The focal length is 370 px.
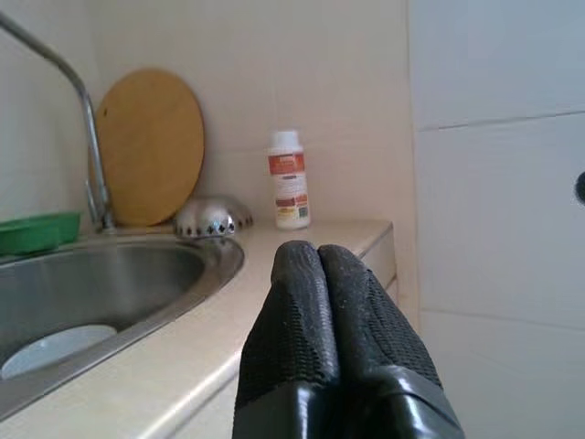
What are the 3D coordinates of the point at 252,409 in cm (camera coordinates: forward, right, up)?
(6.4, -0.7, -3.3)

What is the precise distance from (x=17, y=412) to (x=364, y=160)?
1.480ft

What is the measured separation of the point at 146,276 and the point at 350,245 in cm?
31.8

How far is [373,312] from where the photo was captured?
6.6 centimetres

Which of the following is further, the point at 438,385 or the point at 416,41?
the point at 416,41

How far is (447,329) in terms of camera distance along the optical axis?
50.9 cm

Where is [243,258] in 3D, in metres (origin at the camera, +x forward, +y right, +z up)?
(0.409, -0.057, -0.044)

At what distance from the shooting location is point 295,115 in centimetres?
56.1

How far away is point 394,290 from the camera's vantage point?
1.696ft

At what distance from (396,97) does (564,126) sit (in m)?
0.19

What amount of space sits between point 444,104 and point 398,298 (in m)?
0.27

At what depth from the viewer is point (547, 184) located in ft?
1.39

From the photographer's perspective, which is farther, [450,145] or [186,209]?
[186,209]

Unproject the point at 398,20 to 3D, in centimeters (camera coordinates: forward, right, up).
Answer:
(46.9, 13.1, 25.1)

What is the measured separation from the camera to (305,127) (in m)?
0.56

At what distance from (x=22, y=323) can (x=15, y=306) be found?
0.03 metres

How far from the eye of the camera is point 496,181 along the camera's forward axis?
1.468ft

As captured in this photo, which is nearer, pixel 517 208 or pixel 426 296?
pixel 517 208

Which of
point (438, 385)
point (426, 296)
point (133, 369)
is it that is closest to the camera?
point (438, 385)

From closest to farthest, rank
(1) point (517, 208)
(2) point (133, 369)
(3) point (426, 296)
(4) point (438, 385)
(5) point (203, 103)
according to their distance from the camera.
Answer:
(4) point (438, 385) < (2) point (133, 369) < (1) point (517, 208) < (3) point (426, 296) < (5) point (203, 103)

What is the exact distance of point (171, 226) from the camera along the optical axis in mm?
630

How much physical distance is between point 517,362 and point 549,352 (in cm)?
3.9

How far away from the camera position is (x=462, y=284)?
0.49 metres
